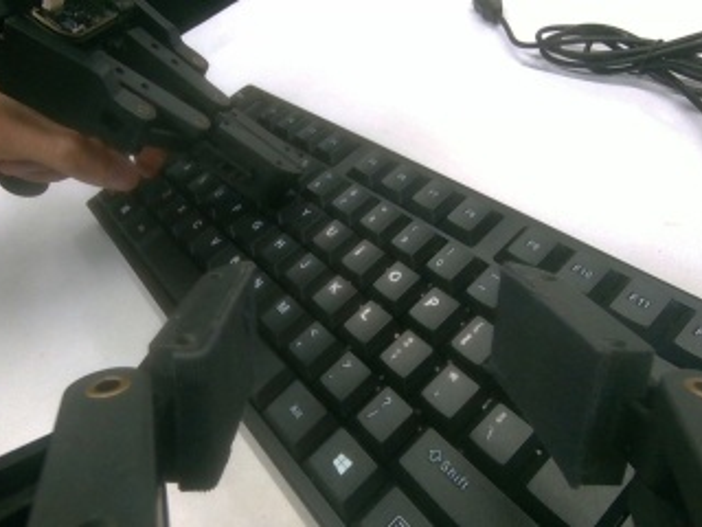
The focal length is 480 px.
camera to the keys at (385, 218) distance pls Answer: 0.198 m
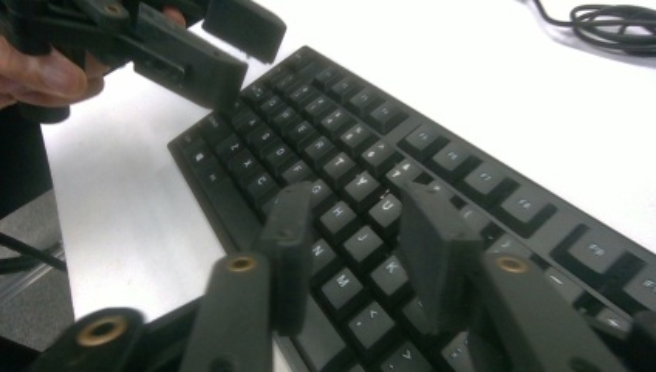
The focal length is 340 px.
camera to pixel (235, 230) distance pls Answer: 0.176 m
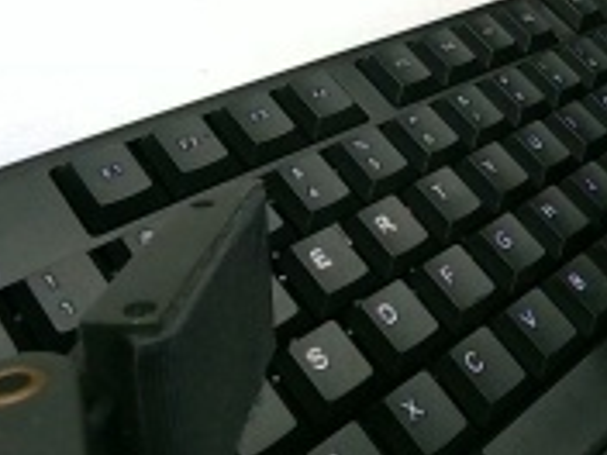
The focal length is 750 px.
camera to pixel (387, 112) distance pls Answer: 0.200 m
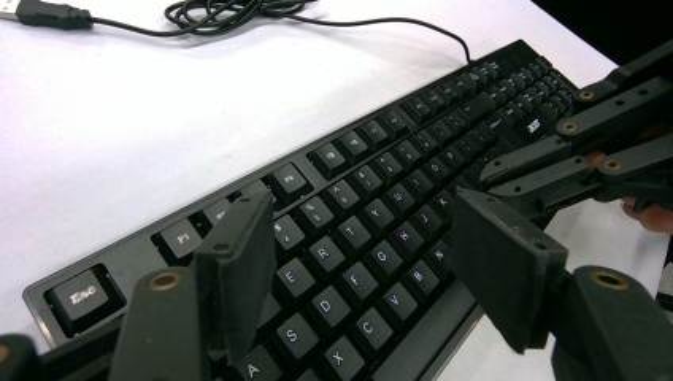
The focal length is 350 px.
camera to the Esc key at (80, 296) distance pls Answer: 0.121 m
